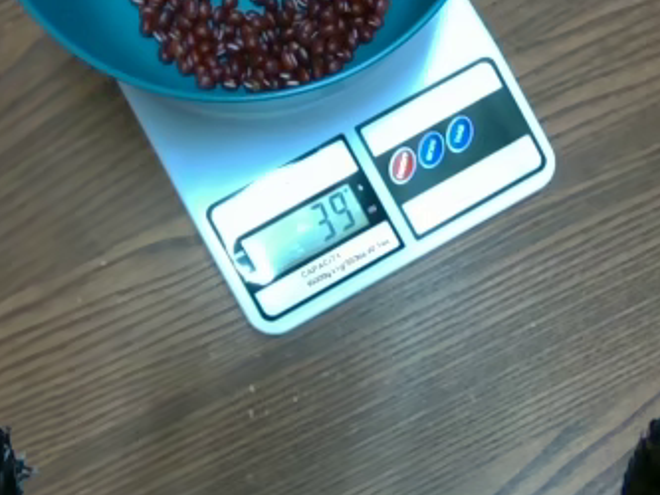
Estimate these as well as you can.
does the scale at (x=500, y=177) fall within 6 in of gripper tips No
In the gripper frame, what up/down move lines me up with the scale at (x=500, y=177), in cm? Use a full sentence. The TCP, moving up or down in the gripper's frame to center on the scale at (x=500, y=177), needs to go 3 cm down.
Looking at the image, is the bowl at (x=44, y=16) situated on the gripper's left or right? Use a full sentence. To line up with the bowl at (x=44, y=16), the gripper must shift left.
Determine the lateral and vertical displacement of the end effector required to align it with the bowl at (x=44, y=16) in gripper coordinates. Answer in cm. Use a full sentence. To center the bowl at (x=44, y=16) on the tool axis, the gripper moves 9 cm left and 5 cm up.
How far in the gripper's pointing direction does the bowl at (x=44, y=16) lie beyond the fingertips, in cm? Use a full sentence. The along-axis distance from the fingertips to the bowl at (x=44, y=16) works out to 14 cm.
